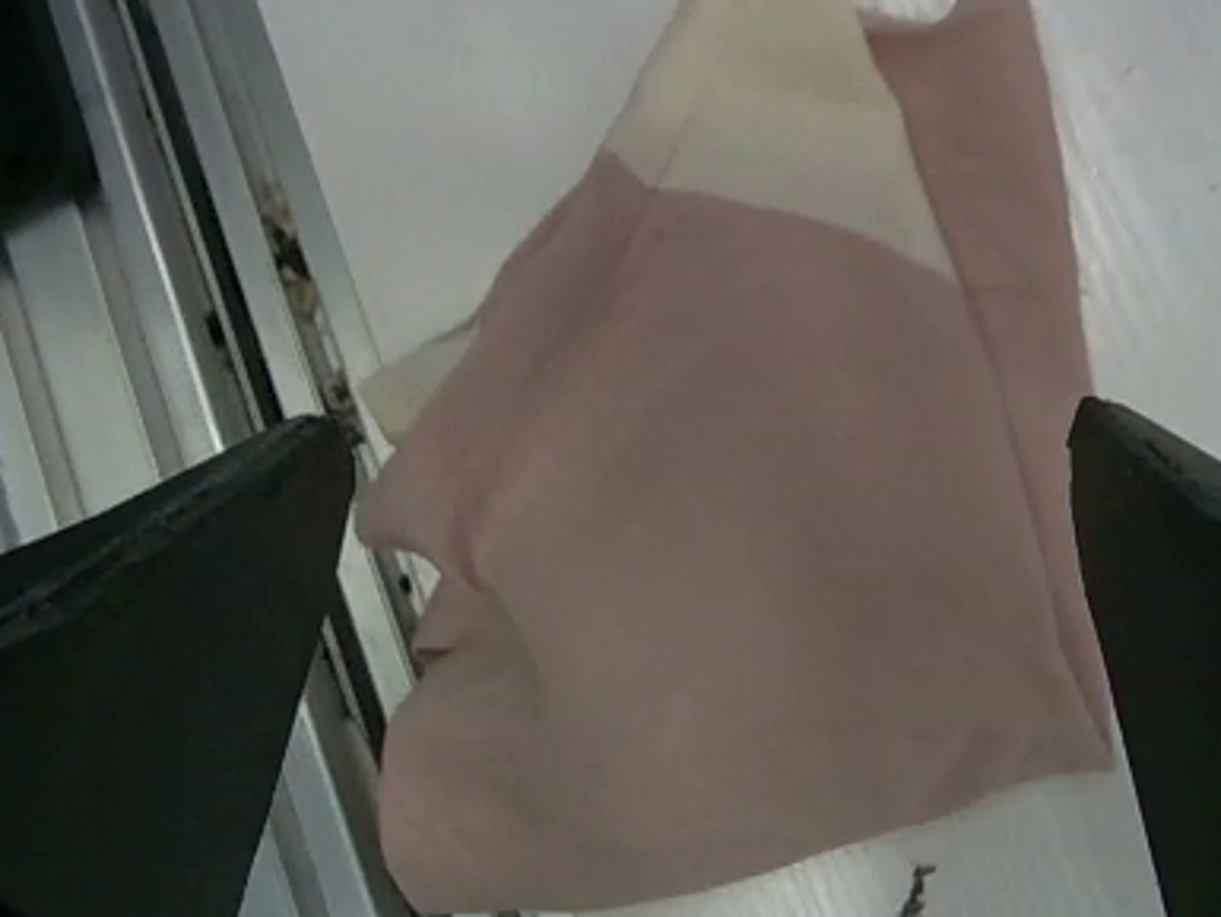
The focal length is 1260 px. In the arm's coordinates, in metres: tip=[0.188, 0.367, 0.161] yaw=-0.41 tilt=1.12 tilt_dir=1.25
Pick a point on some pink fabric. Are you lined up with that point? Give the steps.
Pink fabric: pixel (743, 553)
Spot straight below the gripper: (833, 500)
Error right in the picture: about -0.020 m
Error up in the picture: about -0.011 m
Picture right, in the arm's axes = (cos(yaw), sin(yaw)) = (cos(-0.41), sin(-0.41)) = (0.917, -0.399)
Picture up, in the arm's axes = (-sin(yaw), cos(yaw)) = (0.399, 0.917)
Move = error right * picture right + error up * picture up = -0.020 * (0.917, -0.399) + (-0.011) * (0.399, 0.917) = (-0.023, -0.002) m
New position = tip + move = (0.188, 0.367) + (-0.023, -0.002) = (0.165, 0.365) m
Length of the move = sqrt((-0.023)^2 + (-0.002)^2) = 0.023 m
Lined up (within 0.02 m)? 0.023 >= 0.02, so no
